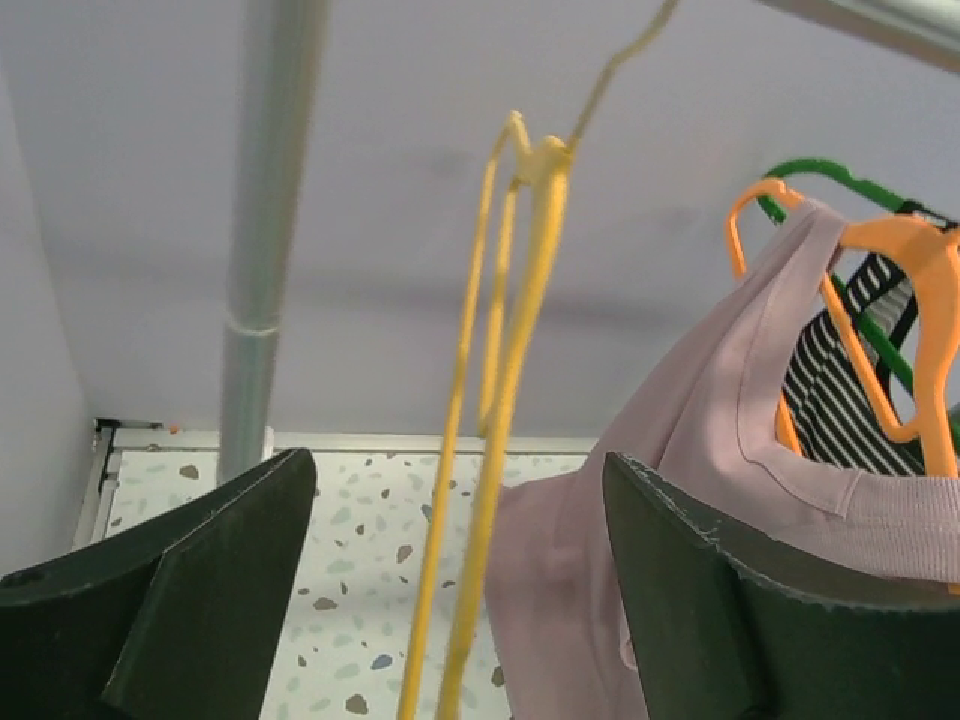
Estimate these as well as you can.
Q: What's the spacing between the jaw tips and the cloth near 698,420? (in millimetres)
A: I estimate 258mm.
